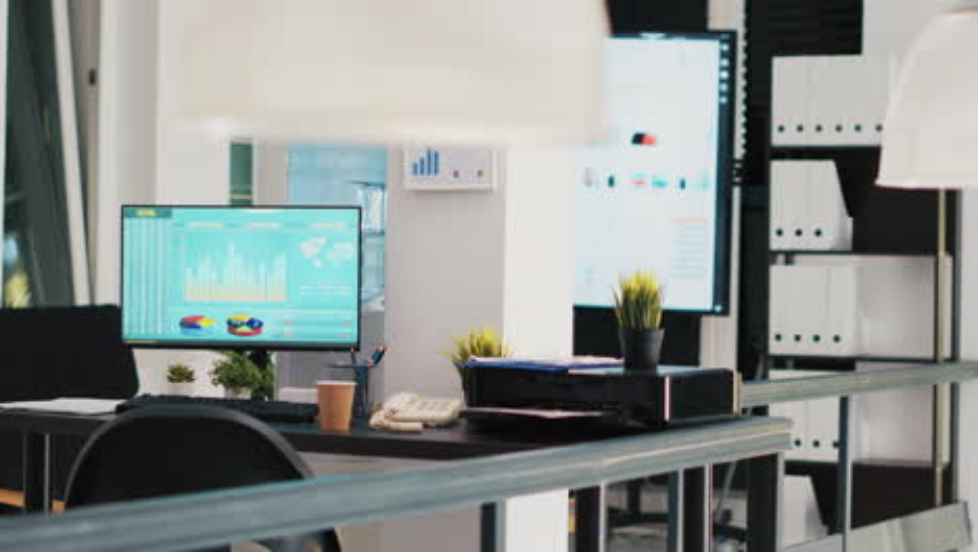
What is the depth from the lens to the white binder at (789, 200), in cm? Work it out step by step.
Edges: (789, 160), (789, 250)
True span parallel to the image plane ≈ 30.9 cm
Span in the image = 250 - 160 = 90 px
Focal length ≈ 1620 px
Distance from the camera = focal length × true span / span in the image = 1620 × 30.9 / 90 = 556.2 cm
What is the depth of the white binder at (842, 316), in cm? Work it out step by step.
Edges: (841, 265), (842, 355)
True span parallel to the image plane ≈ 30.2 cm
Span in the image = √((842 - 841)² + (355 - 265)²) = 90 px
Distance from the camera = focal length × true span / span in the image = 1620 × 30.2 / 90 = 543.6 cm
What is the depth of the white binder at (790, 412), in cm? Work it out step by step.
Edges: (787, 370), (787, 459)
True span parallel to the image plane ≈ 30.5 cm
Span in the image = 459 - 370 = 89 px
Distance from the camera = focal length × true span / span in the image = 1620 × 30.5 / 89 = 555.2 cm
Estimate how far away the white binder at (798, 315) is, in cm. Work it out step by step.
Edges: (798, 265), (798, 355)
True span parallel to the image plane ≈ 30.4 cm
Span in the image = 355 - 265 = 90 px
Distance from the camera = focal length × true span / span in the image = 1620 × 30.4 / 90 = 547.2 cm
